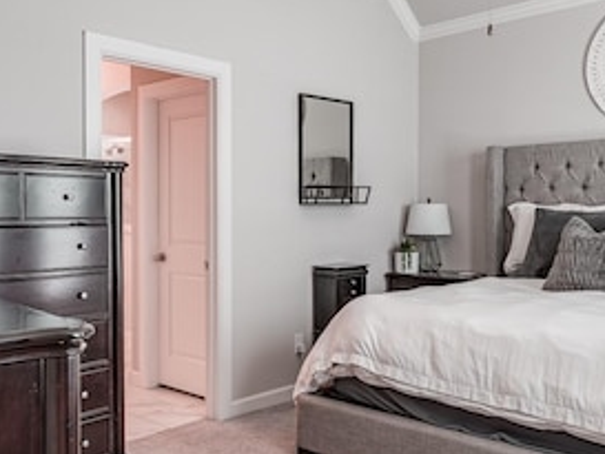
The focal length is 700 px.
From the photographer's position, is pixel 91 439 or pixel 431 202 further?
pixel 431 202

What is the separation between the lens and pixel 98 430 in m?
2.91

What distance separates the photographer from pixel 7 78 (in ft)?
9.95

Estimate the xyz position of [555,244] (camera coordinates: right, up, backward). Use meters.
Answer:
(1.45, -0.10, -4.03)

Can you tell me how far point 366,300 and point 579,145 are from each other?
2.12 m

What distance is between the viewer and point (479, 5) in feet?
16.0

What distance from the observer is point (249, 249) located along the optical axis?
4122 millimetres

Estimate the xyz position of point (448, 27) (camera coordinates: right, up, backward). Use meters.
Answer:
(1.08, 1.49, -5.15)

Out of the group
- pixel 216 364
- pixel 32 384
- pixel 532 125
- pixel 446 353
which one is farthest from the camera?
pixel 532 125

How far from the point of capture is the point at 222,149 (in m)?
3.96

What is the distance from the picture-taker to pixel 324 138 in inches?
179

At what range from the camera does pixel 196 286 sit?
4.63m

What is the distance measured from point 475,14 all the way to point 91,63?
9.47ft

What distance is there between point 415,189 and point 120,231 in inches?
116

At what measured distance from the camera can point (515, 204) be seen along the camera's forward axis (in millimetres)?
4702

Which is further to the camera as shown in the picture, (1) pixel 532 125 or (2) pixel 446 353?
(1) pixel 532 125

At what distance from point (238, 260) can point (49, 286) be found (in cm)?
146

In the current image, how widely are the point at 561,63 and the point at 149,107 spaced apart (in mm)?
2804

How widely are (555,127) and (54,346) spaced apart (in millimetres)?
4294

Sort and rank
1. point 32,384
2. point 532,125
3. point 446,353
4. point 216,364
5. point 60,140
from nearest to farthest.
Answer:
point 32,384 < point 446,353 < point 60,140 < point 216,364 < point 532,125

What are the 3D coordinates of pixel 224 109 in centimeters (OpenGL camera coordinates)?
(-45, 67, -395)

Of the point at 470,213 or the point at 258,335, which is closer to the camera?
the point at 258,335

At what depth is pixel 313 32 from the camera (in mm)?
4489
